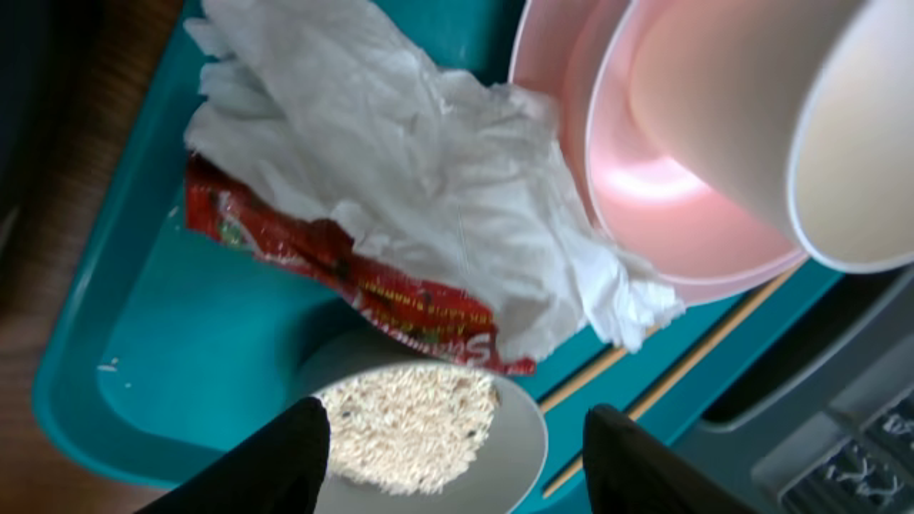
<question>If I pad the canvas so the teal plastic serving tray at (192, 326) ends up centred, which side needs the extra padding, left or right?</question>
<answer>left</answer>
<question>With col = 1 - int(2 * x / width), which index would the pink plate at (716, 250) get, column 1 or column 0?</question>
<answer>column 0</answer>
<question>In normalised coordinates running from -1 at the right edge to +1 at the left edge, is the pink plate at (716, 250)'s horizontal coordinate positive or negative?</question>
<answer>negative</answer>
